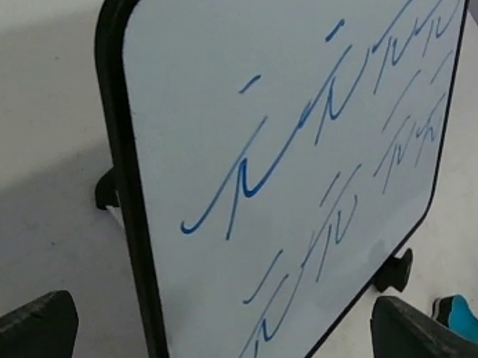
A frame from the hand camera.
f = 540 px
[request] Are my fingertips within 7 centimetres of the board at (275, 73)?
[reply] Nope.
